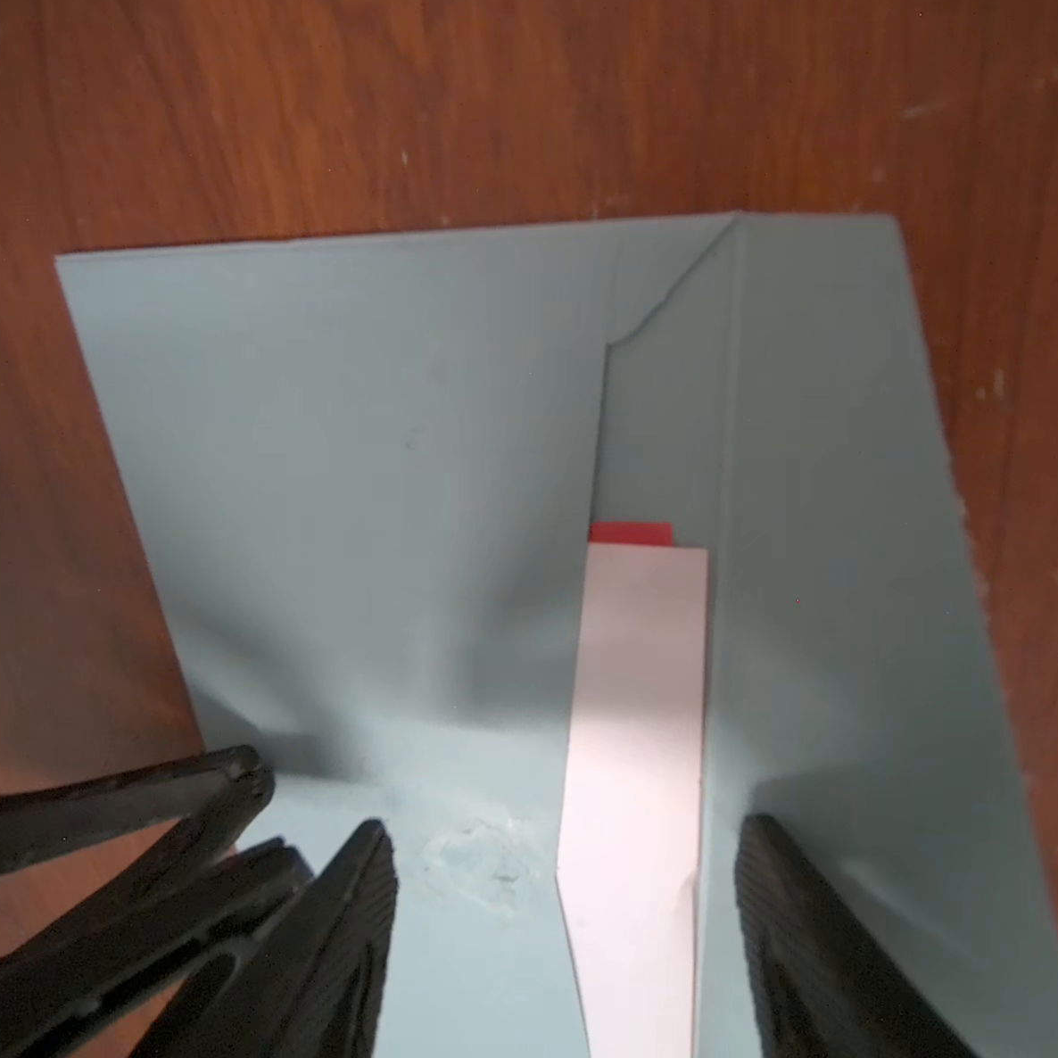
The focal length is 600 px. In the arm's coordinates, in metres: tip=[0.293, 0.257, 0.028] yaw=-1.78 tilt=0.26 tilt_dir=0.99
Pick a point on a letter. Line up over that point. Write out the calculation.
Letter: at (639, 729)
Spot straight below the gripper: (581, 767)
Offset right in the picture ≈ 0.010 m
Offset up in the picture ≈ 0.009 m
Picture right, in the arm's axes = (cos(yaw), sin(yaw)) = (cos(-1.78), sin(-1.78)) = (-0.208, -0.978)
Picture up, in the arm's axes = (-sin(yaw), cos(yaw)) = (0.978, -0.208)
Move = offset right · picture right + offset up · picture up = 0.010 · (-0.208, -0.978) + 0.009 · (0.978, -0.208) = (0.007, -0.012) m
Target = tip + move = (0.293, 0.257) + (0.007, -0.012) = (0.300, 0.245) m
Length of the move = √(0.007² + (-0.012)²) = 0.014 m
Lined up to begin with (within 0.02 m)? 0.014 < 0.02, so yes
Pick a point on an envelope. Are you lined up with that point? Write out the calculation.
Envelope: at (347, 452)
Spot straight below the gripper: (581, 767)
Offset right in the picture ≈ -0.040 m
Offset up in the picture ≈ 0.053 m
Picture right, in the arm's axes = (cos(yaw), sin(yaw)) = (cos(-1.78), sin(-1.78)) = (-0.208, -0.978)
Picture up, in the arm's axes = (-sin(yaw), cos(yaw)) = (0.978, -0.208)
Move = offset right · picture right + offset up · picture up = -0.040 · (-0.208, -0.978) + 0.053 · (0.978, -0.208) = (0.060, 0.028) m
Target = tip + move = (0.293, 0.257) + (0.060, 0.028) = (0.353, 0.285) m
Length of the move = √(0.060² + 0.028²) = 0.066 m
Lined up (within 0.02 m)? 0.066 ≥ 0.02, so no
